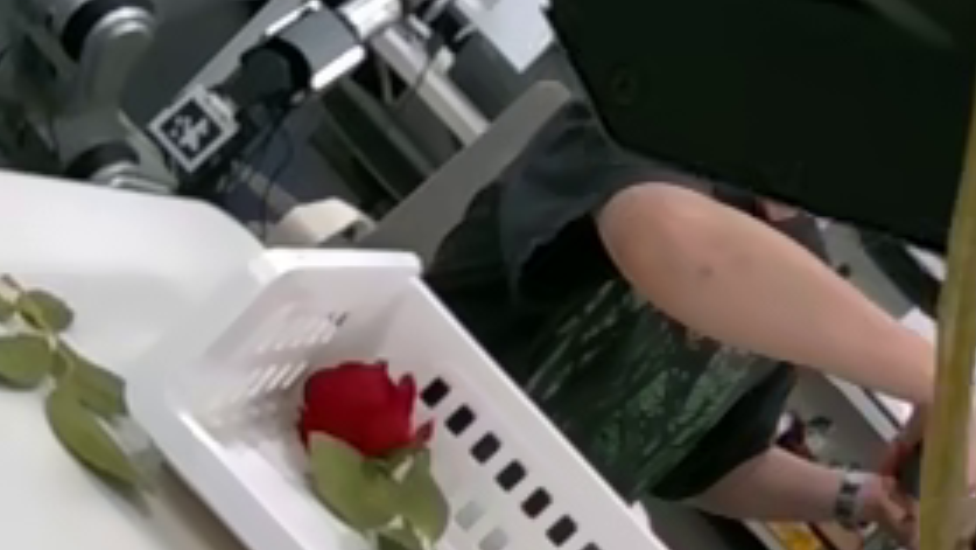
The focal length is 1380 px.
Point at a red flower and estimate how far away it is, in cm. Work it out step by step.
Pixel: (362, 404)
Opposite edges: (302, 399), (412, 417)
Apparent span = sqrt((412 - 302)**2 + (417 - 399)**2) = 111 px
Real span ~ 6.6 cm
Depth = focal length * real span / apparent span = 1380 * 6.6 / 111 = 82.1 cm
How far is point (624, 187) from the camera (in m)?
1.064
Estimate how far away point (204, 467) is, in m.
0.657
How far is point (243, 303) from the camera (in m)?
0.673
